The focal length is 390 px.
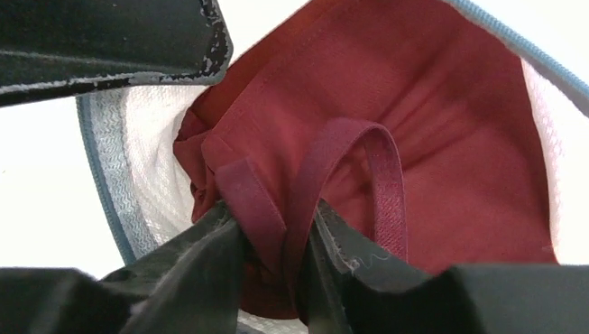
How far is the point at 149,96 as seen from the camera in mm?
112

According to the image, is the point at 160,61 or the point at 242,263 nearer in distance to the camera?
the point at 160,61

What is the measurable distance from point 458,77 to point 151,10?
0.147 metres

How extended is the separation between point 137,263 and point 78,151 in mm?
141

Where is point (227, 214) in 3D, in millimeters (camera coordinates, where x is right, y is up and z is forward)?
(-20, -14, 117)

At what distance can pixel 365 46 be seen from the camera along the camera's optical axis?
17.1 cm

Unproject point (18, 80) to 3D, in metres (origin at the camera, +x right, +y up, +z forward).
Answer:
(-0.046, 0.014, 0.062)

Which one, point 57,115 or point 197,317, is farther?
point 57,115

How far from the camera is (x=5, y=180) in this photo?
0.185 metres

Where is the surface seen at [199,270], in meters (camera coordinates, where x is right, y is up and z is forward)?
(-0.019, -0.021, 0.080)

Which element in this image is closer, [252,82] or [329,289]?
[329,289]

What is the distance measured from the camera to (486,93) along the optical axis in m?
0.186

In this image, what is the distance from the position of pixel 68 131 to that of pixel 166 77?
133 mm

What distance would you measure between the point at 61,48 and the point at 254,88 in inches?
3.79

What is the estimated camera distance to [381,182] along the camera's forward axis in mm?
171

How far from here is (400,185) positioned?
17.1cm

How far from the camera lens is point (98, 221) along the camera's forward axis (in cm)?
19.7

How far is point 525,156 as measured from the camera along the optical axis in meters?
0.197

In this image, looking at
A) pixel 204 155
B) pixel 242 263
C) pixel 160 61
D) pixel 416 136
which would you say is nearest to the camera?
pixel 160 61

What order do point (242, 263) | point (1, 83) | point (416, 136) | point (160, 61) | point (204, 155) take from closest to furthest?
point (1, 83), point (160, 61), point (242, 263), point (204, 155), point (416, 136)

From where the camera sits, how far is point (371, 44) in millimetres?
172

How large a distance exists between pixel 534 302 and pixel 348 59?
0.149 m

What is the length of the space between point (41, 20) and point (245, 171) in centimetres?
7.0
